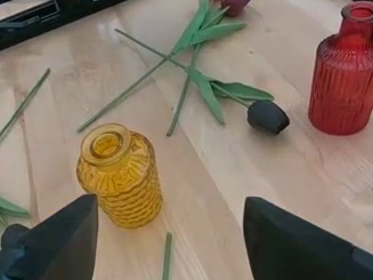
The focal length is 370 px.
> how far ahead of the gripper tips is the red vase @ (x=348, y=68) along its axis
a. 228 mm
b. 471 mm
a
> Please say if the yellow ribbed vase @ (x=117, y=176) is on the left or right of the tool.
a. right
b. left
b
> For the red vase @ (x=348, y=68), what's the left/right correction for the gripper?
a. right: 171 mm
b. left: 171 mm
a
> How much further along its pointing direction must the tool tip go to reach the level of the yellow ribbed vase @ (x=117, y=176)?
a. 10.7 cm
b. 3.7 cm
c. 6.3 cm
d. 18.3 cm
d
